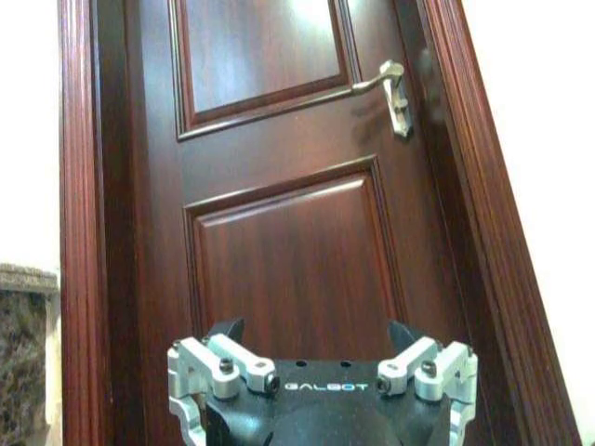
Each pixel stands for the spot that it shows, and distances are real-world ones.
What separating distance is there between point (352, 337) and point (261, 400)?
0.51 metres

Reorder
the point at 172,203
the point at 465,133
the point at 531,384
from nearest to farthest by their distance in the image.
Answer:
the point at 531,384 → the point at 465,133 → the point at 172,203

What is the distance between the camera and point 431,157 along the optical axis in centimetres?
63.6

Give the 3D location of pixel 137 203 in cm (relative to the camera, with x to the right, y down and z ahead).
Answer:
(-36.7, -3.7, 67.6)

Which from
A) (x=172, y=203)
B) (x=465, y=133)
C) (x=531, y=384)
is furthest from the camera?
(x=172, y=203)

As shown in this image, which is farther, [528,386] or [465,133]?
[465,133]

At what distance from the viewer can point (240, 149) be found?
0.69 metres

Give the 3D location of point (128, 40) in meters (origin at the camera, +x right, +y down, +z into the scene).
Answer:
(-0.431, -0.347, 0.755)

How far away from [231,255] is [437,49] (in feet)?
1.70

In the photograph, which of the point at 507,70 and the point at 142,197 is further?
the point at 142,197

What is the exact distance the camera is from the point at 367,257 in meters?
0.63

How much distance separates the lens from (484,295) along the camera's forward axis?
1.690ft

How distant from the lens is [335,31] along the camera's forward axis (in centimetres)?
72.7

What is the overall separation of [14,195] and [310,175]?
58.0 centimetres

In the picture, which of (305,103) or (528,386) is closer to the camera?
(528,386)

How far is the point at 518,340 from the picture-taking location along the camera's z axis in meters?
0.48

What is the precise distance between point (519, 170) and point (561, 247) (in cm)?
11.8

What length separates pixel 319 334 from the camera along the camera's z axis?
609 mm

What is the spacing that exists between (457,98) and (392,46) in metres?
0.21

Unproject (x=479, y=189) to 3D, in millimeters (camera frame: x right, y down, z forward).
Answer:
(315, -48, 530)

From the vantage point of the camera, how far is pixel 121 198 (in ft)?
2.07

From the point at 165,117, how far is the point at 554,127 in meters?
0.80

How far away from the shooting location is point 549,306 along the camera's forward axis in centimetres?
49.8
